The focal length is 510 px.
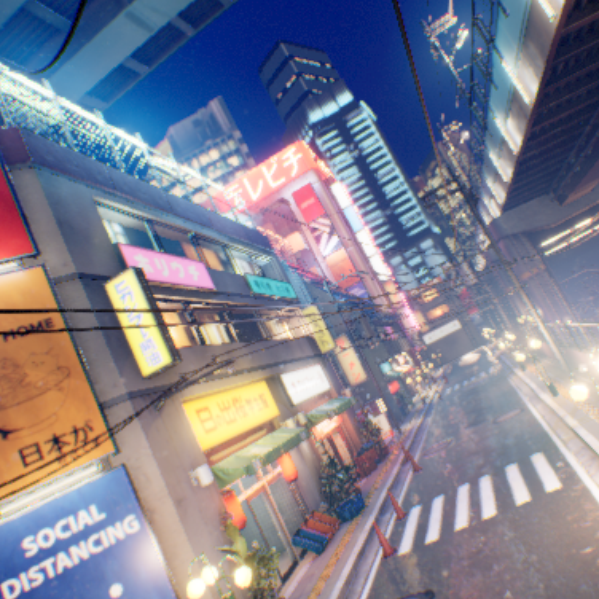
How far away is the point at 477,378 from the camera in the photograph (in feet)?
126

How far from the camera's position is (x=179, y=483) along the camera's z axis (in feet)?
37.1

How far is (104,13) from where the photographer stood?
2374cm

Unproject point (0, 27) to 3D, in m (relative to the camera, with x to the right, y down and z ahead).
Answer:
(-12.19, -11.17, 21.54)

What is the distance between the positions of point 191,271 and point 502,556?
11.9 meters

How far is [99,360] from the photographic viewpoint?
1135 cm

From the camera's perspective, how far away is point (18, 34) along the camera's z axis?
78.2ft

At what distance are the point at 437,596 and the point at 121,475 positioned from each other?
6425 mm

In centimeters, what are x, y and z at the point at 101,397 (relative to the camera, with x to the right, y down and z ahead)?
(-416, 207, 1110)

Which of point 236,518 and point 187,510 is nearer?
point 187,510

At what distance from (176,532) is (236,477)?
2.13 metres

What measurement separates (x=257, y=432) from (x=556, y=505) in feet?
30.8

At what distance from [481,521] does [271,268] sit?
18.0 metres

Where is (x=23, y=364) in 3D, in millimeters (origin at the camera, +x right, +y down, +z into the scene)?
(-5500, 1289, 10594)

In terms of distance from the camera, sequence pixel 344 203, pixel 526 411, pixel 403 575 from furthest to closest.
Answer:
pixel 344 203 → pixel 526 411 → pixel 403 575

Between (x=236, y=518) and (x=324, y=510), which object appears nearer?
(x=236, y=518)

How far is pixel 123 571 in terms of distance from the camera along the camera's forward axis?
32.5 ft

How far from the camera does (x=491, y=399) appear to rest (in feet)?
86.1

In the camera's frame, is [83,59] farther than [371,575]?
Yes

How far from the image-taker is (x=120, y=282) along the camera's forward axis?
488 inches

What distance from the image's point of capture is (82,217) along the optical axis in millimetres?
13127

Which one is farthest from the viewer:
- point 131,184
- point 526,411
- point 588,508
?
point 526,411

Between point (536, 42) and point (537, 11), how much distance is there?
3.86 ft
